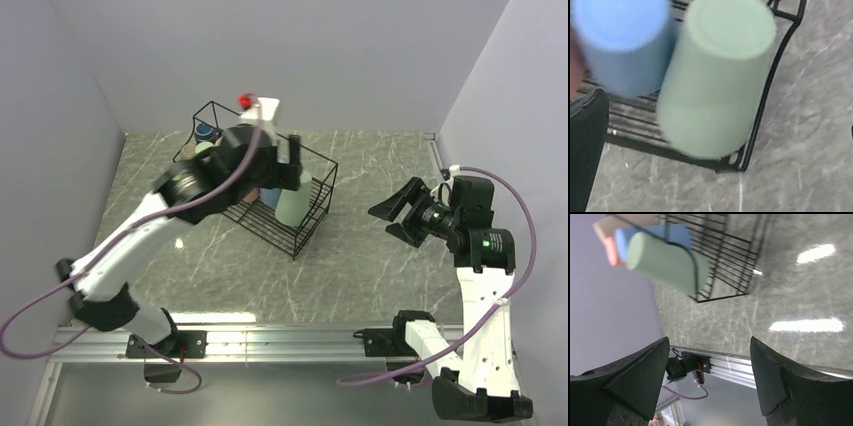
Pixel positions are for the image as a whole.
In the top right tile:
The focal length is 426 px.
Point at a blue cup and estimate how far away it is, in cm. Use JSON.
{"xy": [623, 21], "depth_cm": 26.4}
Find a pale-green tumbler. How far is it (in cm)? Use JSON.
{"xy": [720, 64], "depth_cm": 26.6}
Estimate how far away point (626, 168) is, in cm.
49.6
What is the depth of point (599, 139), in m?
0.14
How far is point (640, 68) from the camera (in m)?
0.30
